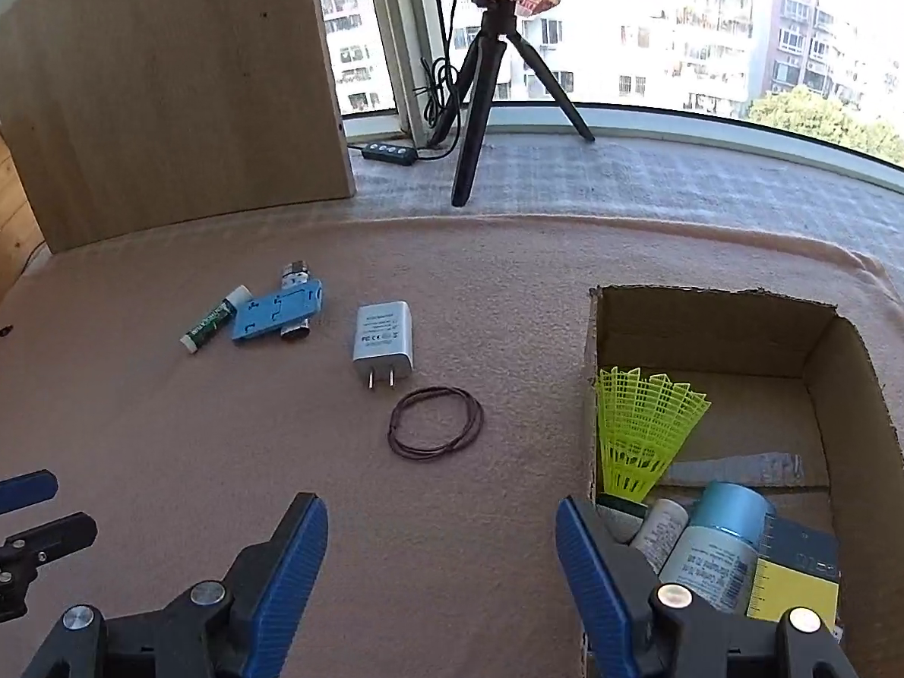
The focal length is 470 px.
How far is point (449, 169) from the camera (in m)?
0.453
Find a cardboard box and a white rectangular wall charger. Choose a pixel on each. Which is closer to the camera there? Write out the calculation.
Cardboard box: at (785, 373), depth ≈ 24.6 cm
White rectangular wall charger: at (384, 325), depth ≈ 29.9 cm
Depths: 24.6 < 29.9
Answer: cardboard box
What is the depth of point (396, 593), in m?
0.222
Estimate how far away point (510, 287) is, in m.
0.334
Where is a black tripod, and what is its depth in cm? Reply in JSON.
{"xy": [481, 68], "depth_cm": 34.4}
